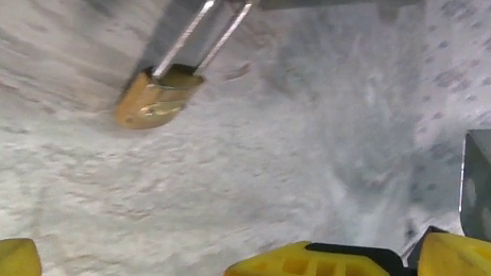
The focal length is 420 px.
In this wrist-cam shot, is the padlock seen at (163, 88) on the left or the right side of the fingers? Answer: left
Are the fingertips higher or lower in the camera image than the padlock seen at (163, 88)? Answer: lower
